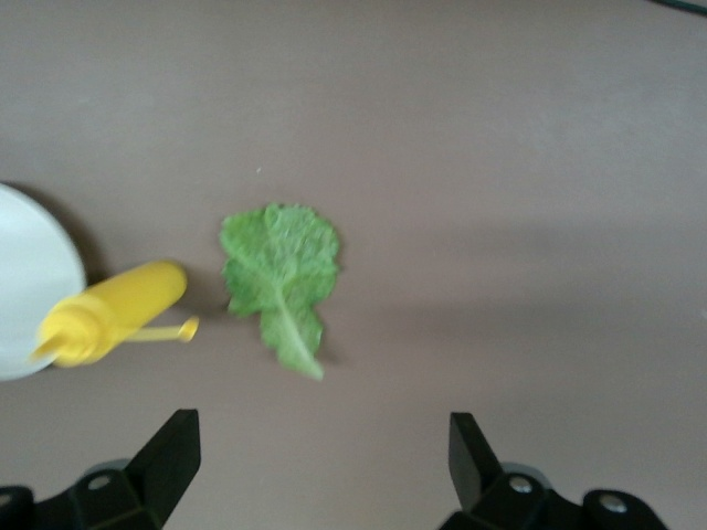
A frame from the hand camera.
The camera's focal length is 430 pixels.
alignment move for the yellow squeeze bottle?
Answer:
Left by 16.7 centimeters, up by 0.8 centimeters.
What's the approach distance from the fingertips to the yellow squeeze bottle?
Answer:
Roughly 12.4 centimeters.
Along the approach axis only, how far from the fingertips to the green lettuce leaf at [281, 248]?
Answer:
Roughly 25.4 centimeters.
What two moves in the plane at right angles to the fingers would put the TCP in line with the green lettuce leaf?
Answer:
Left by 5.8 centimeters, up by 4.8 centimeters.
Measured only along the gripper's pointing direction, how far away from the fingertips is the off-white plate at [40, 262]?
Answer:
Roughly 26.2 centimeters.
